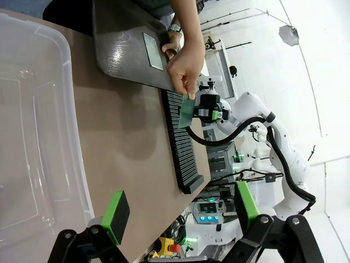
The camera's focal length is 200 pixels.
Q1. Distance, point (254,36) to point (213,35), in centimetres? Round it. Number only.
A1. 85

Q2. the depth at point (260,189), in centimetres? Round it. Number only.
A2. 234

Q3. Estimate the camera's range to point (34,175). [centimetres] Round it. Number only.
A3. 27

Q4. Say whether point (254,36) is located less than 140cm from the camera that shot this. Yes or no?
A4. no

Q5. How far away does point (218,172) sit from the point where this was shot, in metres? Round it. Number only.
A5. 2.68

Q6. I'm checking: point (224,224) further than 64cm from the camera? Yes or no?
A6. yes

